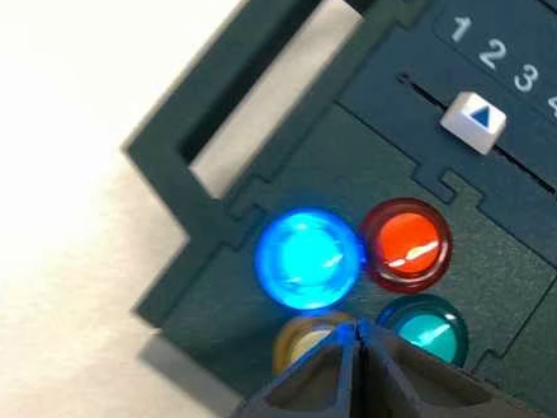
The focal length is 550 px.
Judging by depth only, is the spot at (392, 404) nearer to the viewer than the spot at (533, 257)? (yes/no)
Yes
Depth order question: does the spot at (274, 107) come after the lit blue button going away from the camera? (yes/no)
Yes
